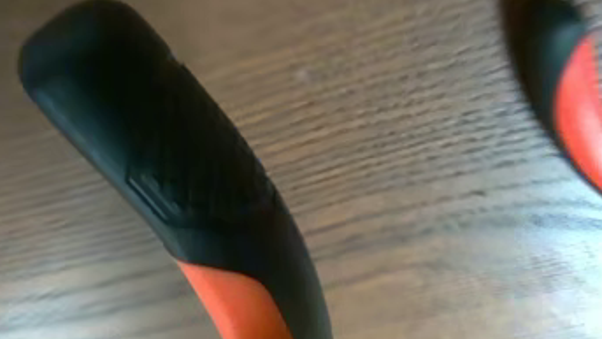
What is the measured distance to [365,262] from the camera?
0.156 meters

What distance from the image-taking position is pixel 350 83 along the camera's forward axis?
0.440 feet

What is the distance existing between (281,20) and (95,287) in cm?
9.7

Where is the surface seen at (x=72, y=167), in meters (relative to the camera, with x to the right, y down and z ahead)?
(-0.060, 0.000, 0.149)

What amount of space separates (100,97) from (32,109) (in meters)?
0.093

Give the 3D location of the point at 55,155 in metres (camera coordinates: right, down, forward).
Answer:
(-0.065, -0.004, 0.148)

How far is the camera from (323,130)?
0.140 m

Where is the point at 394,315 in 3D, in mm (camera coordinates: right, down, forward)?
(27, 42, 163)

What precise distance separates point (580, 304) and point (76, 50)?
148 mm

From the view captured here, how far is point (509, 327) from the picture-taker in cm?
16.3

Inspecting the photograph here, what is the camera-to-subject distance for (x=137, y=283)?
165 mm

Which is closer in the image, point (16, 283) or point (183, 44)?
point (183, 44)

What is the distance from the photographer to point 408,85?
13.3 centimetres

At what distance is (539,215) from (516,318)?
0.112 feet

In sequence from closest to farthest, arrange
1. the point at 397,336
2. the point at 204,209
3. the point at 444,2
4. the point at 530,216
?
the point at 204,209 → the point at 444,2 → the point at 530,216 → the point at 397,336

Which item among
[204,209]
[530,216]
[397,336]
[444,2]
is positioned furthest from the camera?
[397,336]

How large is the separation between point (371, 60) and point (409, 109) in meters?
0.015

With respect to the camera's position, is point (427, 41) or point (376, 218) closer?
point (427, 41)

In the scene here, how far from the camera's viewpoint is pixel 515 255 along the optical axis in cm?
15.2

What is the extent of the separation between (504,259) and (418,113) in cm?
4.8

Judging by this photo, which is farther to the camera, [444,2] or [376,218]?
[376,218]

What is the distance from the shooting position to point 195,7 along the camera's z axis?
5.06 inches

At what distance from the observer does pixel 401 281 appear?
0.518 ft
